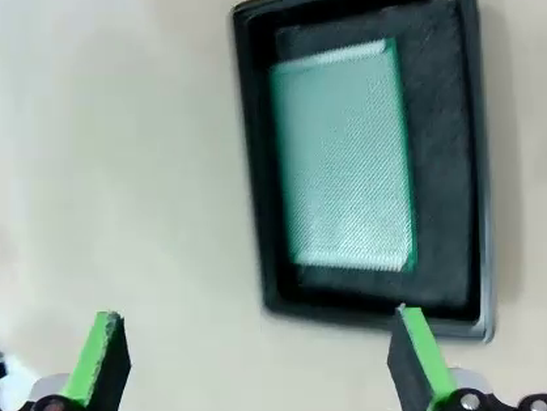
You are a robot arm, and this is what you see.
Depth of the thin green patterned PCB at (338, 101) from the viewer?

25.5 cm

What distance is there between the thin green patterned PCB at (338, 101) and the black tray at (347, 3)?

5.5 cm

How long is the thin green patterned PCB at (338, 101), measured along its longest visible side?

12.3 cm

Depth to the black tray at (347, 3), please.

23.5 cm

